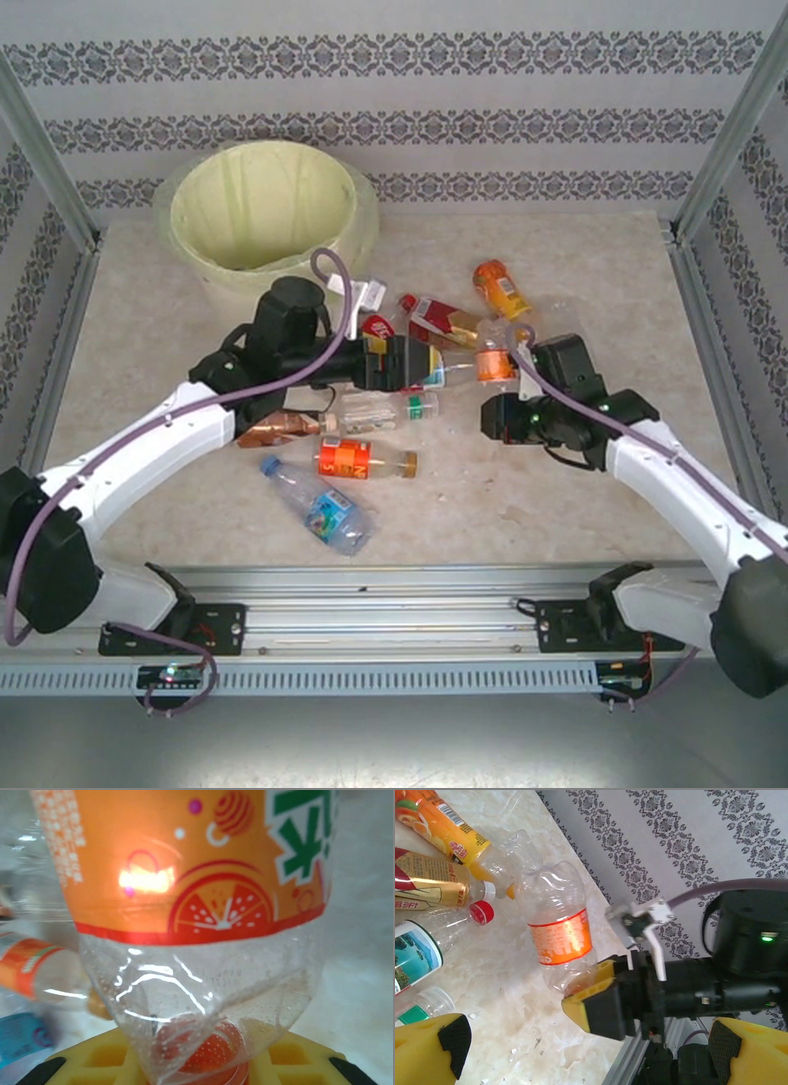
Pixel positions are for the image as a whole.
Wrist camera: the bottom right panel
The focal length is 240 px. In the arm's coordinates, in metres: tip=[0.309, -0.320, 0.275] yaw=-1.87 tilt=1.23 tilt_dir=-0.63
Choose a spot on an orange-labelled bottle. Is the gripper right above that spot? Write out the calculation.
Orange-labelled bottle: at (559, 937)
Going straight down, the gripper lands at: (420, 1082)
Gap right in the image ≈ 0.032 m
Gap up in the image ≈ 0.102 m
Image right, in the arm's axes = (cos(yaw), sin(yaw)) = (cos(-1.87), sin(-1.87)) = (-0.295, -0.956)
Image up, in the arm's axes = (-sin(yaw), cos(yaw)) = (0.956, -0.295)
Move = gap right × image right + gap up × image up = 0.032 × (-0.295, -0.956) + 0.102 × (0.956, -0.295) = (0.088, -0.061) m
New position = tip + move = (0.309, -0.320) + (0.088, -0.061) = (0.397, -0.381) m
Distance to move = √(0.088² + (-0.061)²) = 0.107 m
Lined up (within 0.02 m)? 0.107 ≥ 0.02, so no
